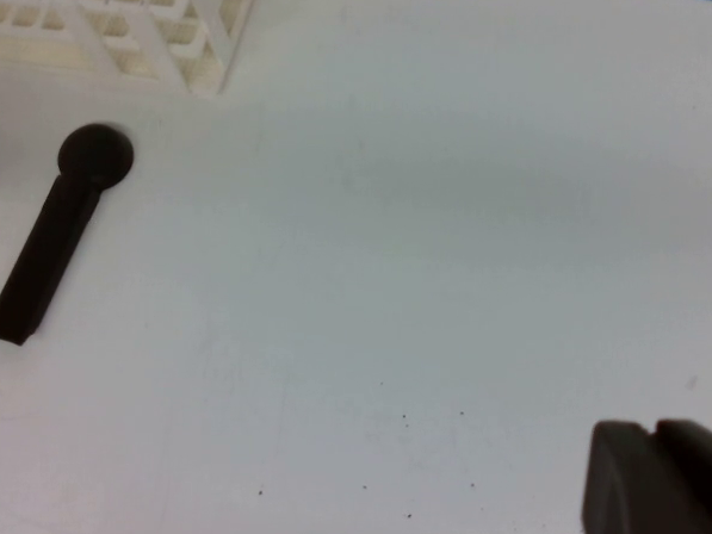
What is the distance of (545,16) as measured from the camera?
470 mm

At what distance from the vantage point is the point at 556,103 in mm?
448

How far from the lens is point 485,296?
412 millimetres

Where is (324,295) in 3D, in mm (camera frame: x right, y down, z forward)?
(-18, 16, 415)

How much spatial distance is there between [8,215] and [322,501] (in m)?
0.26

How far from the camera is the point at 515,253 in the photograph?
0.42 meters

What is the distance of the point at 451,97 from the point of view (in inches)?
18.00

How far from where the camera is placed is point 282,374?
39.5cm

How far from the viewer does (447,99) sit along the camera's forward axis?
457mm

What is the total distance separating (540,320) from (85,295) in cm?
26.2

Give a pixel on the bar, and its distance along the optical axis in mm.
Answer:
(60, 234), 429 mm

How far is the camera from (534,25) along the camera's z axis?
46.8 centimetres

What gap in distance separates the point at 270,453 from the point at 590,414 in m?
0.17

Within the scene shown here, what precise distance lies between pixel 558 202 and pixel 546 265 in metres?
0.04

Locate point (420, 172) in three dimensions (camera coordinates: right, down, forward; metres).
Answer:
(0.039, -0.058, 0.442)
